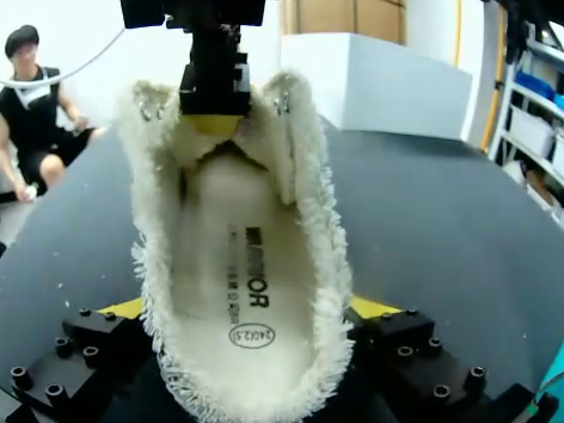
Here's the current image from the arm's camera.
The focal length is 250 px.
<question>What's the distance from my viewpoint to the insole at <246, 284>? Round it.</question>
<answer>Approximately 11 centimeters.</answer>
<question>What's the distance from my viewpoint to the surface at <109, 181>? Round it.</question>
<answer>Approximately 21 centimeters.</answer>
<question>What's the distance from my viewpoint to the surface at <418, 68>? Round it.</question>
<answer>Approximately 31 centimeters.</answer>
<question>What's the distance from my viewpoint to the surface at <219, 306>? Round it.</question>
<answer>Approximately 9 centimeters.</answer>
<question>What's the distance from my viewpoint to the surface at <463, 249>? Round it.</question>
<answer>Approximately 16 centimeters.</answer>
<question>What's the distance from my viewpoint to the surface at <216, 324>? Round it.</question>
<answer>Approximately 9 centimeters.</answer>
